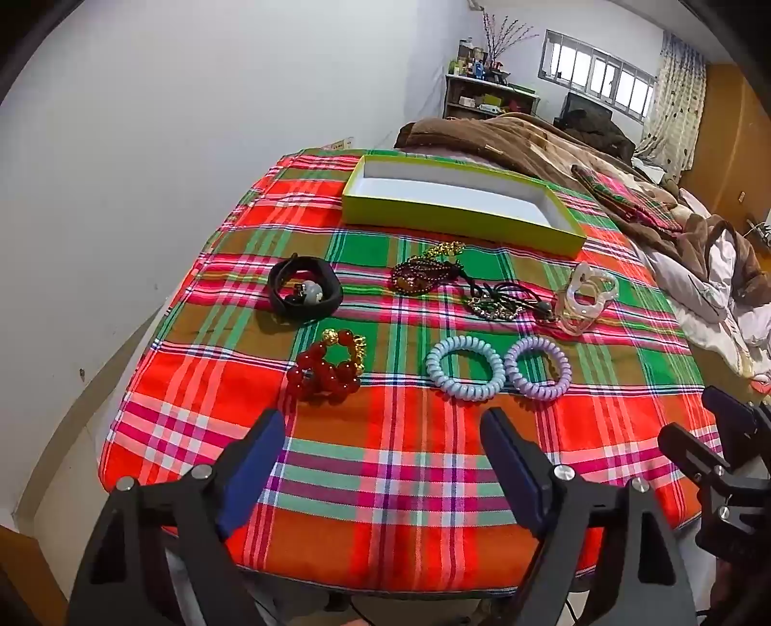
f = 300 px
<question>narrower than 4 cm, the black wristband at (285, 307)? Yes or no?</question>
<answer>no</answer>
<question>The black wristband at (285, 307) is how far from the camera?</question>
<answer>20.1 cm</answer>
<question>Work out whether the brown blanket at (525, 144) or the plaid cloth at (384, 494) is the more distant one.</question>
<answer>the brown blanket</answer>
